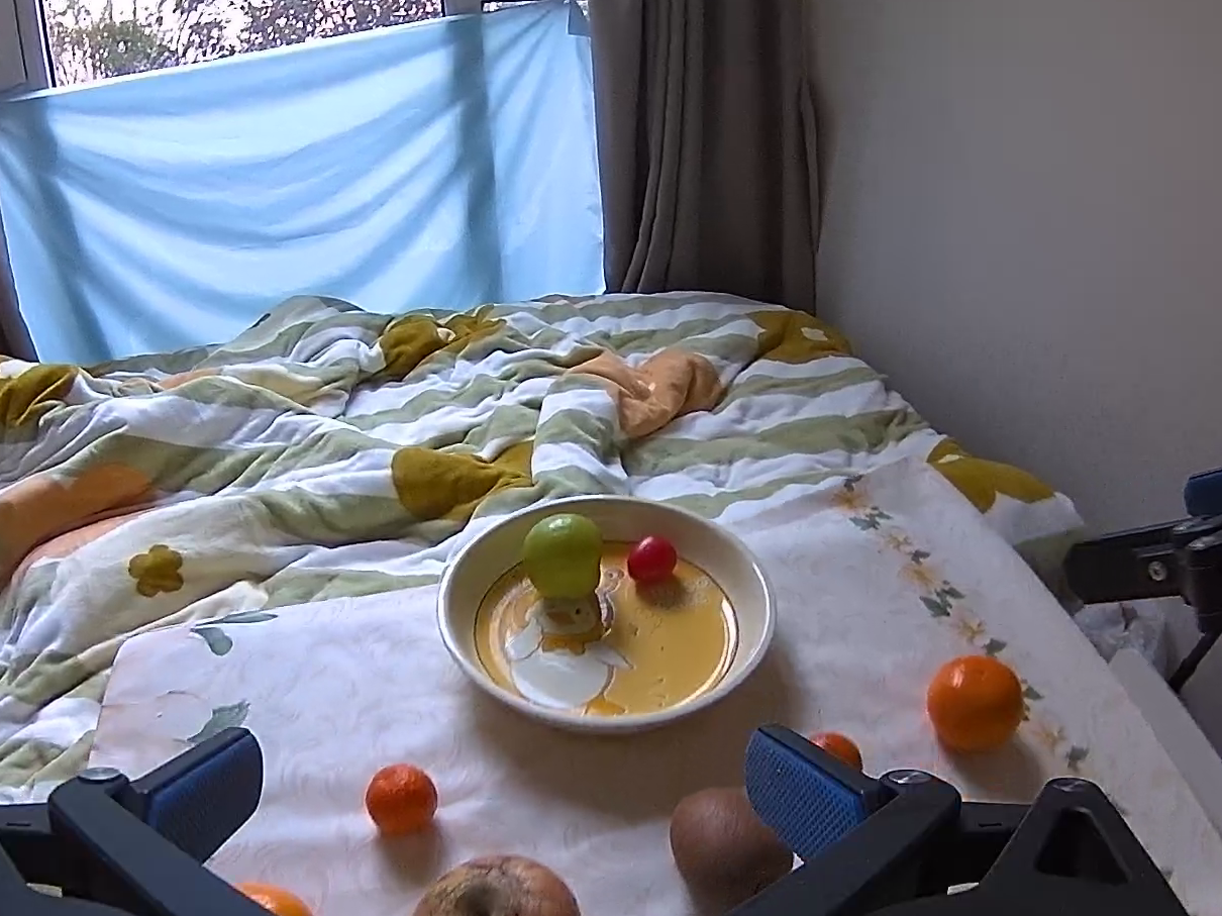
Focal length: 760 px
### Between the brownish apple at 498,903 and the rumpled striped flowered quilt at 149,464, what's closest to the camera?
the brownish apple

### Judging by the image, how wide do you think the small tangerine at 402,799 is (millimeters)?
36 millimeters

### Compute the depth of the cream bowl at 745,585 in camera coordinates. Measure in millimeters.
447 millimeters

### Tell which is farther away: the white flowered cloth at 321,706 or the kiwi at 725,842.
the white flowered cloth

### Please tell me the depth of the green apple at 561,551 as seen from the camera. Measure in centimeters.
44.9 centimeters

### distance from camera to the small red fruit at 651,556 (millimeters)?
470 millimeters

